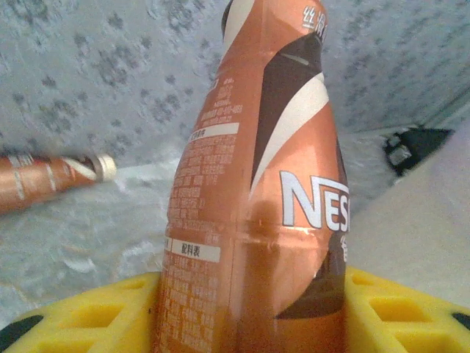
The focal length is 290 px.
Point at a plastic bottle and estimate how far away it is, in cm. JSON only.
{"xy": [255, 260], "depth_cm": 6.3}
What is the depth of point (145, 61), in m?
0.286
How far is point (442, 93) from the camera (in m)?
0.670
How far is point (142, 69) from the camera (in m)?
0.293
